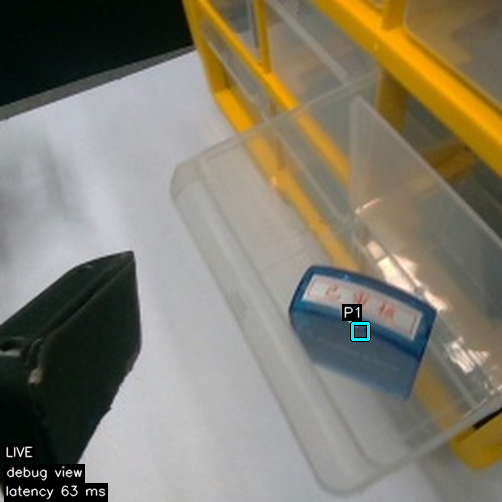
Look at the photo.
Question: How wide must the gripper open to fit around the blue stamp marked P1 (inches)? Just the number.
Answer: 1.8

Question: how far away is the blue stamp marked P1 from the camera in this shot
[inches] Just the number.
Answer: 5.7

